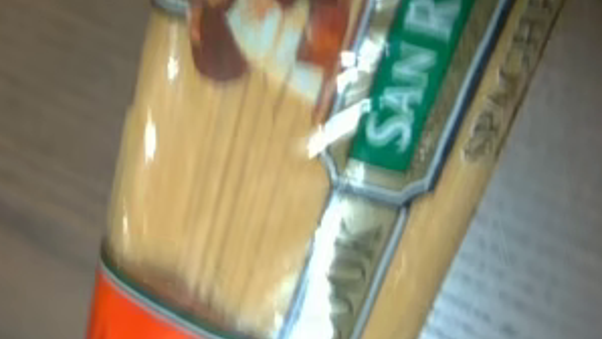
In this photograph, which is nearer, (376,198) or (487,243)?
(376,198)

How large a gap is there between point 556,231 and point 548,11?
2.51 inches

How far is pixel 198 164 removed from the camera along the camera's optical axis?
0.506 feet

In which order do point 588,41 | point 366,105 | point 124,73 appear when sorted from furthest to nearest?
point 124,73
point 588,41
point 366,105

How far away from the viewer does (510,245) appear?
0.594ft

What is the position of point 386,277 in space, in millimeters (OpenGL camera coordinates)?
(18, -24, -157)

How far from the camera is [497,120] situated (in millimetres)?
145

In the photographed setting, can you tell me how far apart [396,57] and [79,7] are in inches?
3.69

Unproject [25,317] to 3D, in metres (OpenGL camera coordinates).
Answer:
(-0.097, -0.053, -0.222)

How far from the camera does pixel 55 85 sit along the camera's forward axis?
187 mm

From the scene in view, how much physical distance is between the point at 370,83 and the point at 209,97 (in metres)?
0.036

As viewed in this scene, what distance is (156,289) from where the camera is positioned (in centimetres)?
17.0

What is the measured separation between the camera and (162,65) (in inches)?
5.86

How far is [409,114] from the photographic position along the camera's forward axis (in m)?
0.140

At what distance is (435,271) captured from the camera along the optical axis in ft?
0.530

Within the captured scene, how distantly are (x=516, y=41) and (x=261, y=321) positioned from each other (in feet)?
0.282

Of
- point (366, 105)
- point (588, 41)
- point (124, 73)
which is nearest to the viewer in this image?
point (366, 105)

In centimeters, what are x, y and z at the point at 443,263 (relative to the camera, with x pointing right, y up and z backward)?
(3.2, -2.1, -16.2)

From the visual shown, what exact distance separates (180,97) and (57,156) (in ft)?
0.221

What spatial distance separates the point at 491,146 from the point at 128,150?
0.276 feet

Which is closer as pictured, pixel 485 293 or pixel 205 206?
pixel 205 206

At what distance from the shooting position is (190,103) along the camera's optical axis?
0.149m

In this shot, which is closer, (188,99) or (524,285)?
(188,99)
